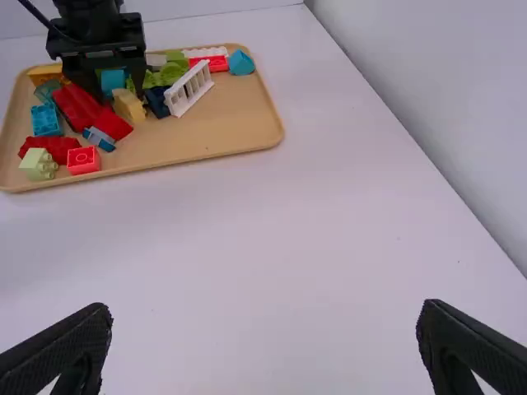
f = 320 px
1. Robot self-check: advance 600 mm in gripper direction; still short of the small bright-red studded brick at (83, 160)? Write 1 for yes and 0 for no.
0
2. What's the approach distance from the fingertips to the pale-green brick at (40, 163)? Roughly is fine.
293 mm
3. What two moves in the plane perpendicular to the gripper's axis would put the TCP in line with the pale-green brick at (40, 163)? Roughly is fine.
270 mm to the left, then 54 mm down
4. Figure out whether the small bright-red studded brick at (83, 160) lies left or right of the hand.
Left
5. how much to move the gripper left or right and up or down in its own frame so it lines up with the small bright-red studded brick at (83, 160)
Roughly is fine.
224 mm to the left, then 54 mm down
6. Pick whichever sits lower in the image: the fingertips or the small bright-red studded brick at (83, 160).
The fingertips
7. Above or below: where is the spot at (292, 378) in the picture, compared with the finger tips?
Below
